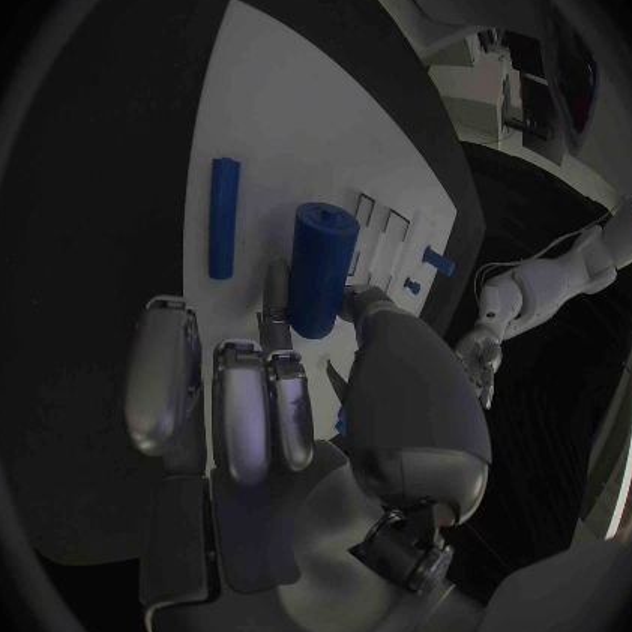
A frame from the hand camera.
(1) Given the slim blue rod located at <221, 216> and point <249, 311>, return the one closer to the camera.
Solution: I'd say the slim blue rod located at <221, 216>.
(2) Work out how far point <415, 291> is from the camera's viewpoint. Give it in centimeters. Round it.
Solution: Its depth is about 24 cm.
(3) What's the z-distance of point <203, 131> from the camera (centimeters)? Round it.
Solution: Around 8 cm.
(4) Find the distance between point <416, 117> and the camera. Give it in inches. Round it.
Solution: Looks like 6 in.
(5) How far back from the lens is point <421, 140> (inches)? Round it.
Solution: Point <421, 140> sits about 7 in away.
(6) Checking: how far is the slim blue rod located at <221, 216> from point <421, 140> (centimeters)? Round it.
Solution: approx 21 cm
